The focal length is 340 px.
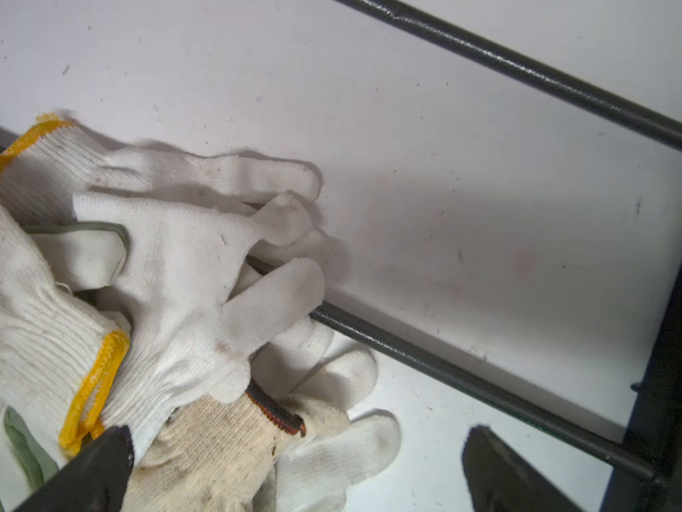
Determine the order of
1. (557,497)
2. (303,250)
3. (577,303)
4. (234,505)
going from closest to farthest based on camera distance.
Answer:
(557,497)
(234,505)
(303,250)
(577,303)

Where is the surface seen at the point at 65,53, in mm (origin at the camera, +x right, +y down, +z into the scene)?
(-195, -134, 213)

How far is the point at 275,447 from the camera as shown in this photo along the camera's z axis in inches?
7.04

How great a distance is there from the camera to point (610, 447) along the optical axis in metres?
0.226

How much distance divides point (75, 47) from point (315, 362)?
0.264 metres

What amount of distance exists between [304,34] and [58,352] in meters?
0.236

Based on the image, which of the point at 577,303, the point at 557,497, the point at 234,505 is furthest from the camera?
the point at 577,303

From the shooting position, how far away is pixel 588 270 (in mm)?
249

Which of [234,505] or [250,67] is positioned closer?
[234,505]

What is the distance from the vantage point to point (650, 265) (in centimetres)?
25.4

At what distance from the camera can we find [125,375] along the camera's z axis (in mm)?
187

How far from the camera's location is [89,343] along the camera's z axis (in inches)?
6.11

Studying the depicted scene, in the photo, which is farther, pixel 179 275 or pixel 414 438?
pixel 414 438

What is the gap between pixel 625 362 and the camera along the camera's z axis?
0.249m

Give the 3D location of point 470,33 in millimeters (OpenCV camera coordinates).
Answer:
(86, -142, 244)

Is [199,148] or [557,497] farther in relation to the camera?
[199,148]

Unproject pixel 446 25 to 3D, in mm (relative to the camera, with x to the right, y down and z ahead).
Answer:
(70, -147, 242)

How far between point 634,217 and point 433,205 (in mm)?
131

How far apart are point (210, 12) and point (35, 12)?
12.7 centimetres

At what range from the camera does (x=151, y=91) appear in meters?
0.219

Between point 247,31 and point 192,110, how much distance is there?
6.4 cm

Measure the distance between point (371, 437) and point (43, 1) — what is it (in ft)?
1.177

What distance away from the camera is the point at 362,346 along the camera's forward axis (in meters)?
0.227
